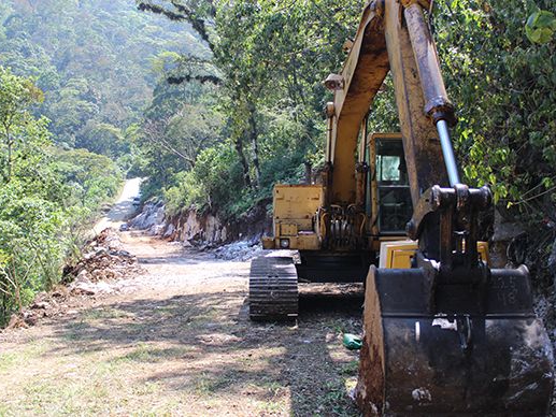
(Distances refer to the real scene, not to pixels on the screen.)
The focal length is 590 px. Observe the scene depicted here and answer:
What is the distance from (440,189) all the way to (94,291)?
33.5ft

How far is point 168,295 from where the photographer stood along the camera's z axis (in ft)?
39.6

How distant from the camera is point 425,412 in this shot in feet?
10.4

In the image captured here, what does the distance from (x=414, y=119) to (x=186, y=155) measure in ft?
140

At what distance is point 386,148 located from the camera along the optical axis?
25.8 ft

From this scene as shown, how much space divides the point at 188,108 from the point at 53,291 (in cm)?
3553

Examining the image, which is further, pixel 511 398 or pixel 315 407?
pixel 315 407

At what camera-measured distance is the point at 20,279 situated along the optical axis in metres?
12.5

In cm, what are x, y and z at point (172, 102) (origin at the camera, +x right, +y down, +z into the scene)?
(-1074, -1080, 6020)

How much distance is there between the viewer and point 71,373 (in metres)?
6.01

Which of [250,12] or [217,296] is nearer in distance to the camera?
[217,296]

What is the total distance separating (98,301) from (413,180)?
894cm

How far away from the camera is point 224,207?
30821 millimetres

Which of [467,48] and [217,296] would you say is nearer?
[467,48]

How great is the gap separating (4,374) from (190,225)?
1163 inches

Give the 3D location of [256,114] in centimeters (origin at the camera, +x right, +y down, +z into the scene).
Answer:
(-105, -456, 2876)

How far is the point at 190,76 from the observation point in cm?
3186

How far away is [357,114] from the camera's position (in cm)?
718

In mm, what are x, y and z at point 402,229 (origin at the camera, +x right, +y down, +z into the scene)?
(1638, 275, 7853)

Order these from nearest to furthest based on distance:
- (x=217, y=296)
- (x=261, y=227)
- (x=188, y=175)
1. (x=217, y=296)
2. (x=261, y=227)
3. (x=188, y=175)

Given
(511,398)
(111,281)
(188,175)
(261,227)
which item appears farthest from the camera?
(188,175)

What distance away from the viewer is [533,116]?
5225mm

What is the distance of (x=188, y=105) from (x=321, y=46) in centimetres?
3499
